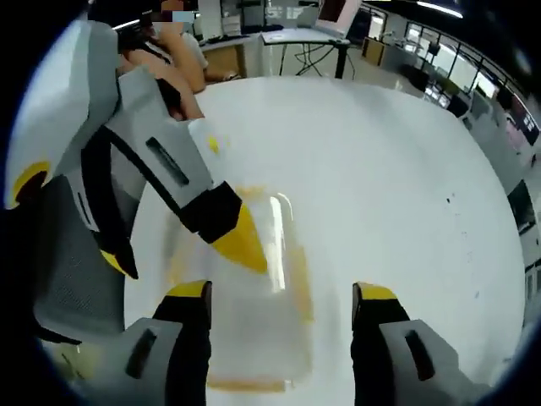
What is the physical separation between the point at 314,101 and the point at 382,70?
4.427 metres

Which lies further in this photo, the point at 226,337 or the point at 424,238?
the point at 424,238

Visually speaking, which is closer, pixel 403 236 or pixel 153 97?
pixel 153 97

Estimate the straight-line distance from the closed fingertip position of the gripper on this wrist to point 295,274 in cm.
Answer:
7.2

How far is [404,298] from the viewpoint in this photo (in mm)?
168

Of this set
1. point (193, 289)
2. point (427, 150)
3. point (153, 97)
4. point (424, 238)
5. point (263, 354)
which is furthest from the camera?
point (427, 150)

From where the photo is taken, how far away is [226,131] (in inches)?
12.81

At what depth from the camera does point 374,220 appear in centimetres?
22.5

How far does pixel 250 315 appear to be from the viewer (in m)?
0.173

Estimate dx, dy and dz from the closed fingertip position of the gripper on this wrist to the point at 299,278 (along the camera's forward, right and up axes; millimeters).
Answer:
(65, 14, -28)

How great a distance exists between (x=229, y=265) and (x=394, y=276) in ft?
0.694

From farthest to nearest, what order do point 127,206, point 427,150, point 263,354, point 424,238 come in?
1. point 427,150
2. point 127,206
3. point 424,238
4. point 263,354

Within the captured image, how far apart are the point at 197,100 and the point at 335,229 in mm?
501

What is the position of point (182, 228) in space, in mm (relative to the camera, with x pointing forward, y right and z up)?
(226, -133, -32)

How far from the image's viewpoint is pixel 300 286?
0.618ft

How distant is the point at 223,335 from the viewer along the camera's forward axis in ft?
0.524

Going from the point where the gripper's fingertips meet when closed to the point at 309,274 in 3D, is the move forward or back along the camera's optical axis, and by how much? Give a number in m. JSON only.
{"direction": "forward", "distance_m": 0.067}

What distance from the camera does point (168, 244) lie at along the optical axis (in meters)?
0.215

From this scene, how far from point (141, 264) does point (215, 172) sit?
0.241m

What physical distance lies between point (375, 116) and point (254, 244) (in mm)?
446

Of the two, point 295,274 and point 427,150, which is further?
point 427,150

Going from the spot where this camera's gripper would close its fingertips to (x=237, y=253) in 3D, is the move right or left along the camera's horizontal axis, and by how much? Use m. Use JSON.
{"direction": "left", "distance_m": 0.031}

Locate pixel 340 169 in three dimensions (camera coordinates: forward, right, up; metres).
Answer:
(0.269, 0.100, 0.058)

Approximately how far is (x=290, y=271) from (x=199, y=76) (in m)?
0.599

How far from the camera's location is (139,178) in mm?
288

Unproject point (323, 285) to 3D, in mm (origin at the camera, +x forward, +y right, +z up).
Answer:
(188, 53, -91)

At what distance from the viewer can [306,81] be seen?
0.451m
